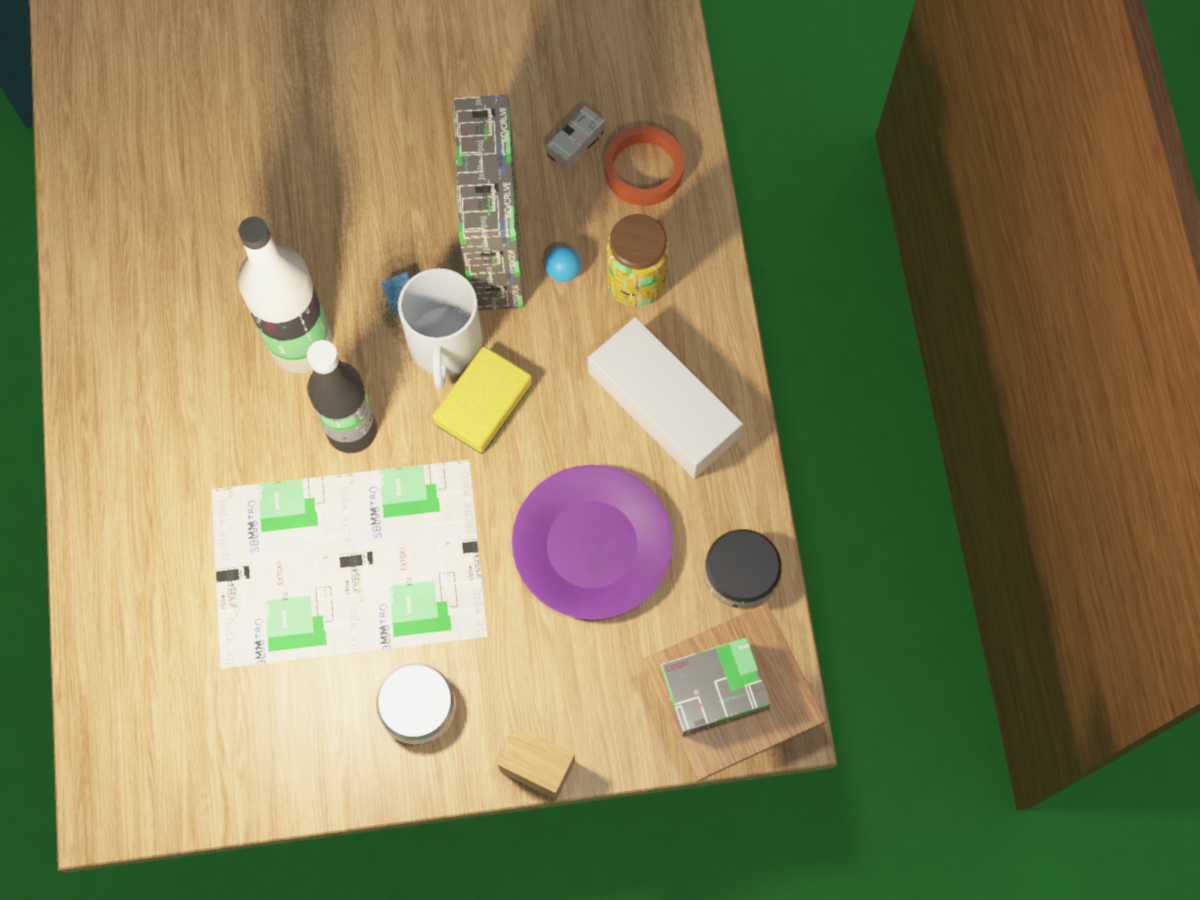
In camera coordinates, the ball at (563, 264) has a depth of 7 feet.
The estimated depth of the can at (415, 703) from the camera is 6 feet.
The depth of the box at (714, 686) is 6 feet.
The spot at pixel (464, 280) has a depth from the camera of 6 feet.
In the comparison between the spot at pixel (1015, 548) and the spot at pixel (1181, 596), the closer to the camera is the spot at pixel (1181, 596).
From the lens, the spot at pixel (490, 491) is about 7 feet away.
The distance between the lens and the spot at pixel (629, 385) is 7 feet.
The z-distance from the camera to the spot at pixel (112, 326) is 7 feet.
